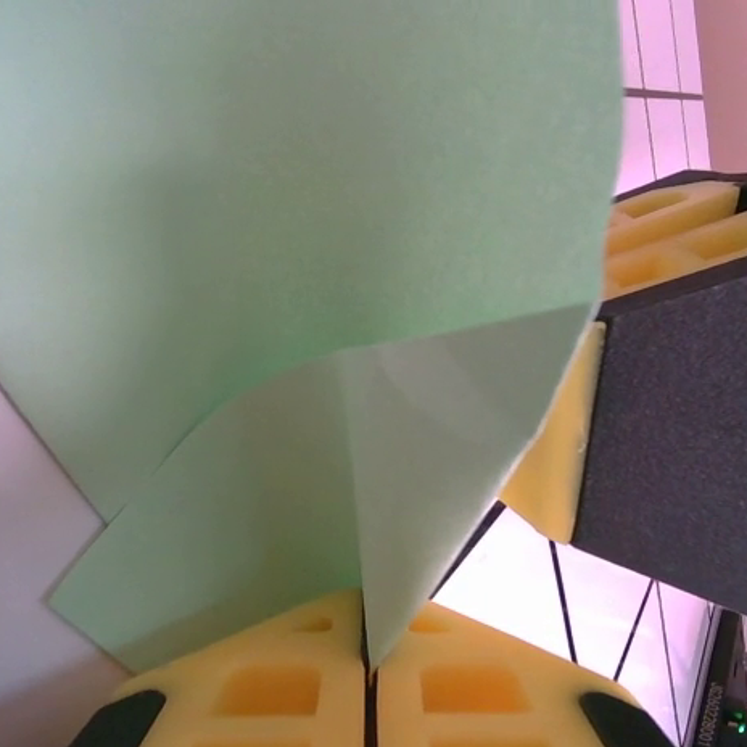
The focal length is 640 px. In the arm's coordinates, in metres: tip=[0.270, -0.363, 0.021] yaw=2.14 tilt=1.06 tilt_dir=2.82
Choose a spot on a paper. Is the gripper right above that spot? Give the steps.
Paper: at (160, 202)
Spot straight below the gripper: (306, 610)
Offset right in the image ≈ -0.031 m
Offset up in the image ≈ 0.057 m
Image right, in the arm's axes = (cos(yaw), sin(yaw)) = (cos(2.14), sin(2.14)) = (-0.539, 0.842)
Image up, in the arm's axes = (-sin(yaw), cos(yaw)) = (-0.842, -0.539)
Move = offset right × image right + offset up × image up = -0.031 × (-0.539, 0.842) + 0.057 × (-0.842, -0.539) = (-0.031, -0.057) m
New position = tip + move = (0.270, -0.363) + (-0.031, -0.057) = (0.239, -0.420) m
Distance to move = √((-0.031)² + (-0.057)²) = 0.065 m
Lined up (within 0.02 m)? 0.065 ≥ 0.02, so no
